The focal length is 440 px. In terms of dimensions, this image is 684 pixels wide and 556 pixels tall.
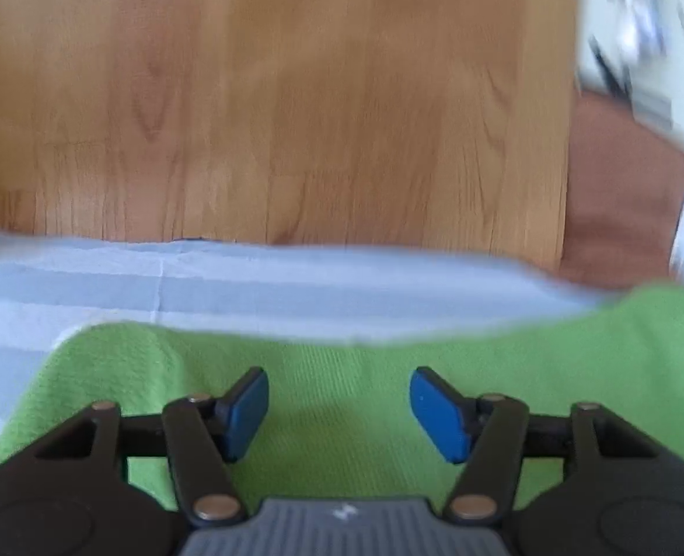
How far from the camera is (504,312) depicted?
37.1 centimetres

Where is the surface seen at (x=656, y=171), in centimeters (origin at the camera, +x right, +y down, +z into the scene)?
(49.6, -16.8, 53.8)

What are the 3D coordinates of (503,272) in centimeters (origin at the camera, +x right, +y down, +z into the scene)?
(18.4, -0.6, 47.1)

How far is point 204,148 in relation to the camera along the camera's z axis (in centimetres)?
41.7

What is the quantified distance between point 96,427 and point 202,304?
0.232 meters

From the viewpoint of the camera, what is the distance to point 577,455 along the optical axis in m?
0.070

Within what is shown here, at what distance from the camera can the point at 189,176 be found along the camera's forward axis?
42.4cm

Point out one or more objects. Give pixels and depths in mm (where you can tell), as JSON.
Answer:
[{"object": "brown rug", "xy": [625, 190], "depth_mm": 531}, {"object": "small green garment", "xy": [346, 371]}, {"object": "pale blue striped cloth", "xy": [41, 295], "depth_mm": 279}]

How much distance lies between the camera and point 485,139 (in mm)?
470

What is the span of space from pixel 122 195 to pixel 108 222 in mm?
33

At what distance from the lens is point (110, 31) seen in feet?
1.107

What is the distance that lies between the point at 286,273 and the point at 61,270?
20.6 centimetres

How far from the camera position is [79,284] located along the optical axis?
0.305m

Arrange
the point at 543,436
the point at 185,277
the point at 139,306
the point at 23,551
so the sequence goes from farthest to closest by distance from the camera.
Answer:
1. the point at 185,277
2. the point at 139,306
3. the point at 543,436
4. the point at 23,551

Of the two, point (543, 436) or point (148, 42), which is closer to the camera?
point (543, 436)

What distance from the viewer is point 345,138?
444 millimetres

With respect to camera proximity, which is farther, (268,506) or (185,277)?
(185,277)

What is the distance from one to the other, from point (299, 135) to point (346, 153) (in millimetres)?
54
